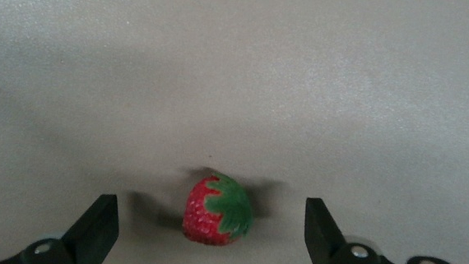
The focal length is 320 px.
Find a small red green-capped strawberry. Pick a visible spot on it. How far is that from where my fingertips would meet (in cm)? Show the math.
Where the fingertips would meet: at (212, 215), depth ≈ 16.4 cm
Small red green-capped strawberry: at (217, 215), depth ≈ 14.3 cm
Forward = object depth - fingertip depth = 14.3 - 16.4 = -2.1 cm
Right of the fingertips ≈ 0.4 cm
Down from the fingertips ≈ -0.8 cm
Total distance = √(forward² + right² + down²) = √((-2.1)² + 0.4² + (-0.8)²) = 2.3 cm
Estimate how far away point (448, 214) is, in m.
0.176
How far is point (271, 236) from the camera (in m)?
0.165
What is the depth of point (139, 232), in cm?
15.8
